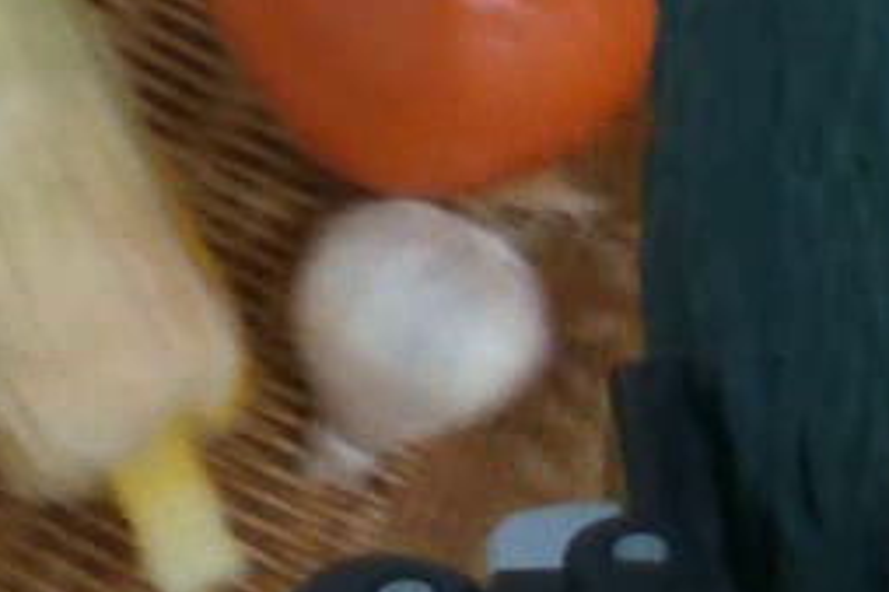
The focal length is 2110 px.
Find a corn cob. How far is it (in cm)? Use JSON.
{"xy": [61, 274], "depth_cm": 36.4}
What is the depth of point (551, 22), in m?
0.379
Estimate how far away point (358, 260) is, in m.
0.389
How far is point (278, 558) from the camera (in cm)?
42.1
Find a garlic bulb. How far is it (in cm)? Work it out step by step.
Position in the image: (421, 310)
Endpoints: (301, 350), (548, 320)
Size in the image = √((548 - 301)² + (350 - 320)²) = 249 px
Real size ≈ 4.7 cm
Distance = focal length · real size / size in the image = 2110 · 4.7 / 249 = 39.8 cm
